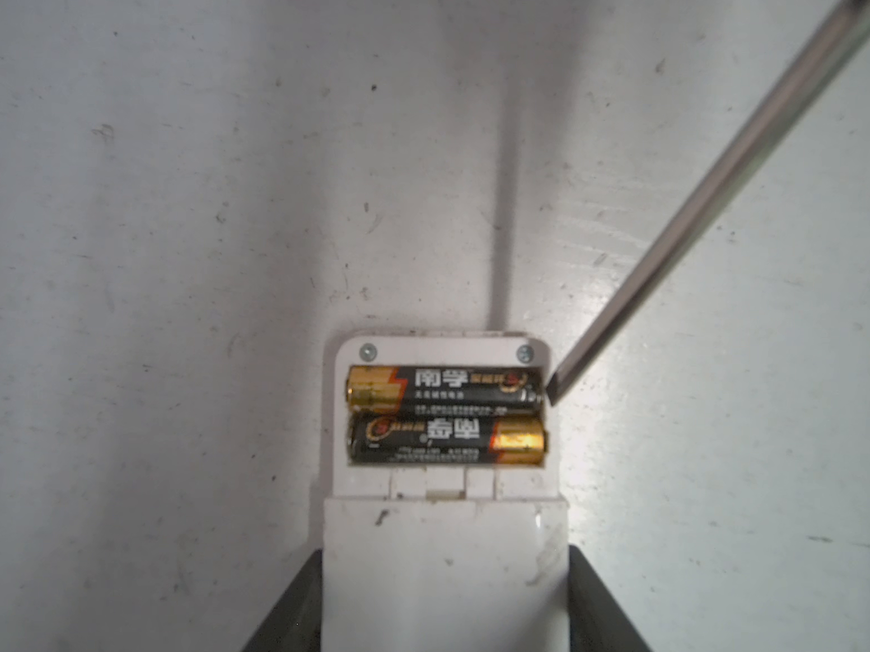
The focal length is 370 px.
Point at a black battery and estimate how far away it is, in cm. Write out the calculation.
Location: (386, 389)
Endpoints: (346, 390), (542, 393)
Apparent span = sqrt((542 - 346)^2 + (393 - 390)^2) = 196 px
Actual span ≈ 4.3 cm
Distance from the camera = focal length * actual span / apparent span = 370 * 4.3 / 196 = 8.1 cm
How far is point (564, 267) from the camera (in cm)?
10.2
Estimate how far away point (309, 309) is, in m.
0.100
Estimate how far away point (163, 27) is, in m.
0.103
